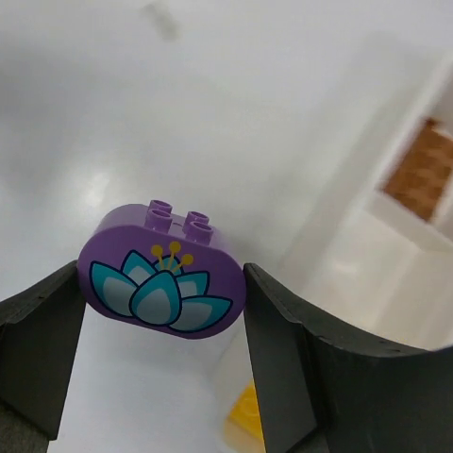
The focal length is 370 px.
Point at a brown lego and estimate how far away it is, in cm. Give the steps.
Pixel: (416, 183)
Opposite edges: (403, 206), (449, 139)
Size in the image = sqrt((449 - 403)^2 + (206 - 139)^2) = 81 px
Physical size: about 6.0 cm
Depth = focal length * physical size / size in the image = 370 * 6.0 / 81 = 27.4 cm
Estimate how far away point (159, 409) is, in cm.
26.2
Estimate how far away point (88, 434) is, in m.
0.26
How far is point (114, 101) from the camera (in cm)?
25.4
